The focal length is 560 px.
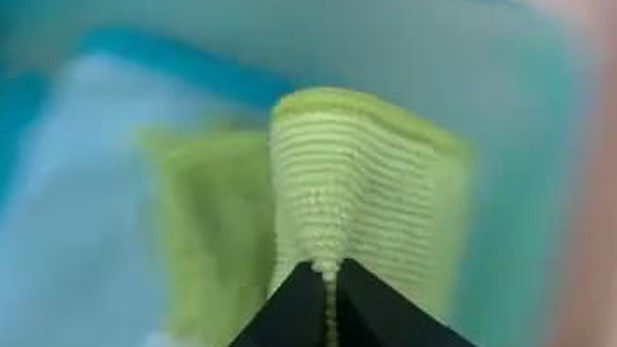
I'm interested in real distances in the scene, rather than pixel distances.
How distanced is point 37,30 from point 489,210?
171 millimetres

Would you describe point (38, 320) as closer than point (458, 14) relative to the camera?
Yes

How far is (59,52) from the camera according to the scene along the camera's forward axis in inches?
7.86

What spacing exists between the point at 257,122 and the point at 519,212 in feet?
0.279

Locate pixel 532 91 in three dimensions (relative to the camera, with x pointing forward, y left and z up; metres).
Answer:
(0.182, -0.070, 0.026)

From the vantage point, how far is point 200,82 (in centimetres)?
18.8

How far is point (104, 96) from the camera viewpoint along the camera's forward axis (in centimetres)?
18.9

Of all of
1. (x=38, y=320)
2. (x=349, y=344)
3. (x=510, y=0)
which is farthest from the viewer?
(x=510, y=0)

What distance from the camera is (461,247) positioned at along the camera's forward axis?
17.0cm

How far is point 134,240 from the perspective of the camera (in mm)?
172

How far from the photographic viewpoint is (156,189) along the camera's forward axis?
0.174 m

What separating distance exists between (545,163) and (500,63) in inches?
1.40

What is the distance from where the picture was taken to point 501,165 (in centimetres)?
17.6

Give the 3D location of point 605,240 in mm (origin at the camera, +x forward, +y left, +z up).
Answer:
(168, -86, -20)

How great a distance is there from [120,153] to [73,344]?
62 mm

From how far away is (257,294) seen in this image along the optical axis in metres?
0.164

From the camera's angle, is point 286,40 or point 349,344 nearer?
point 349,344

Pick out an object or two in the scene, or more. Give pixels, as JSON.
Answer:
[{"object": "lime green towel", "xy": [363, 183]}]
